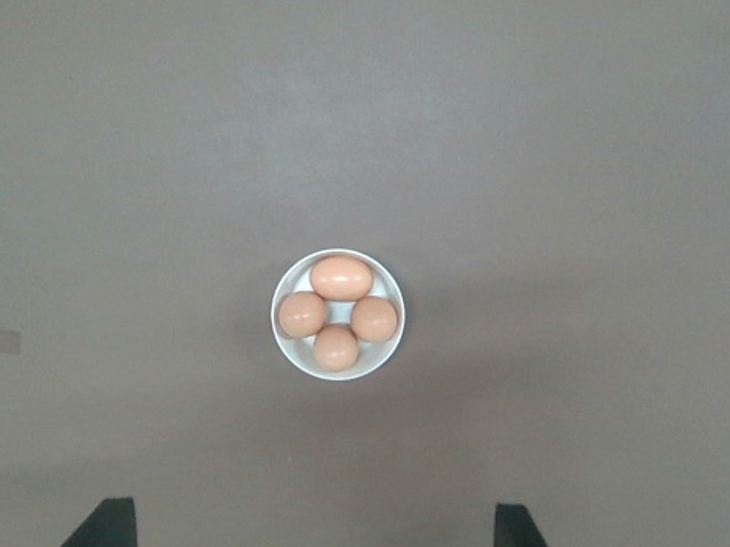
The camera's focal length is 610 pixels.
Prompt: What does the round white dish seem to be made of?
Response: It seems to be made of smooth plastic or ceramic.

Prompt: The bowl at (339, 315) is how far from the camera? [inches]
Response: 22.7 inches

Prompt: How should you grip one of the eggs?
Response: Gently, with a light, even squeeze.

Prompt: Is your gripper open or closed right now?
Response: It looks open, with its two fingers spread well apart.

